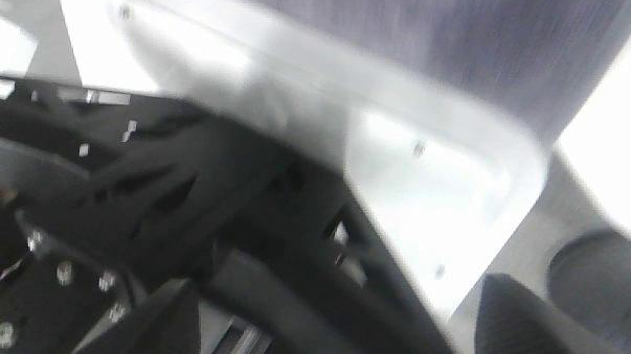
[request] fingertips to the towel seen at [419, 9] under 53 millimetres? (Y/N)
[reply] N.
